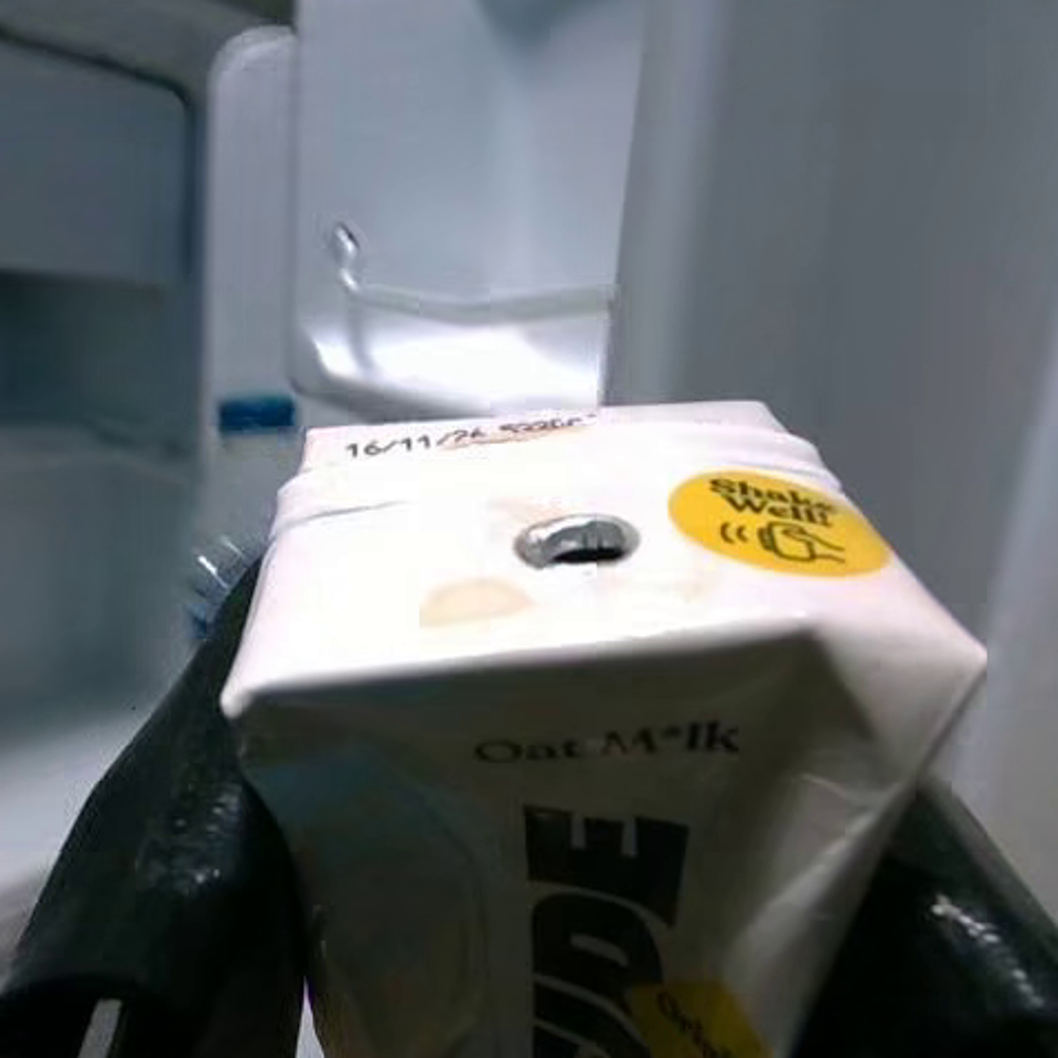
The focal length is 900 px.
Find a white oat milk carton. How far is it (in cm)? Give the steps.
Location: (531, 875)
Edge pixels: (238, 734), (943, 734)
Apparent size = 943 - 238 = 705 px
Actual size ≈ 4.4 cm
Distance from the camera = focal length * actual size / apparent size = 900 * 4.4 / 705 = 5.6 cm
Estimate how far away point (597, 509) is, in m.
0.065
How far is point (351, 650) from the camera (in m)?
0.056
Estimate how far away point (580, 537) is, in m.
0.063
